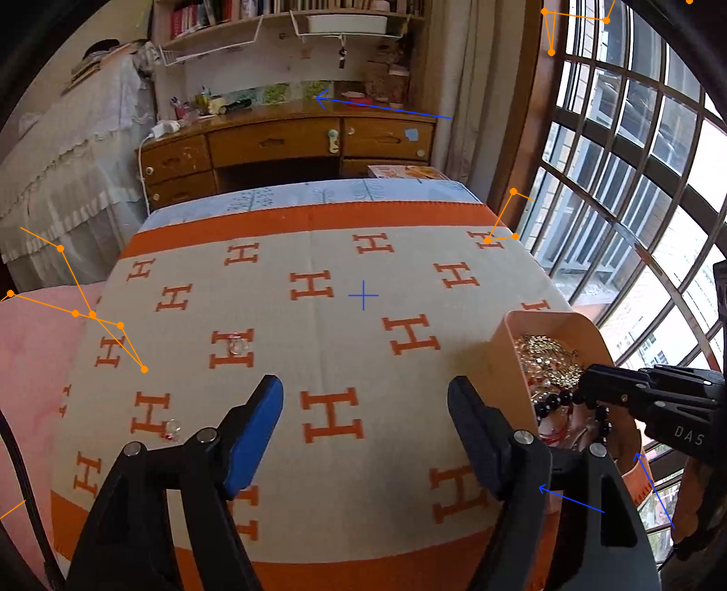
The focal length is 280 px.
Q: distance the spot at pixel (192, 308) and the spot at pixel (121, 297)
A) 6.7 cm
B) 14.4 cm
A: B
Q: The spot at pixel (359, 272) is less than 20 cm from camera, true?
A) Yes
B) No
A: B
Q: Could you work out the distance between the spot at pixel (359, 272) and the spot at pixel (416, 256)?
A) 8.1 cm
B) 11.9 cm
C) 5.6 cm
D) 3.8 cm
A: A
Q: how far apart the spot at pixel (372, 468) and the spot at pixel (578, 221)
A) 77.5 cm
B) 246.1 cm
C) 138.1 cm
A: A
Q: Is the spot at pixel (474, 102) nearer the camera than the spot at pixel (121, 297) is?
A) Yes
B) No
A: B
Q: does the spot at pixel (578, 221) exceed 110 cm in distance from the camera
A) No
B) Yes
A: A
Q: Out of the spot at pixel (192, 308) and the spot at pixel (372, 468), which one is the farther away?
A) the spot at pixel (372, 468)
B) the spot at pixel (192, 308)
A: B
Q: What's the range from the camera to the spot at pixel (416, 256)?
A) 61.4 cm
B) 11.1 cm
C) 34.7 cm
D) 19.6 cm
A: C
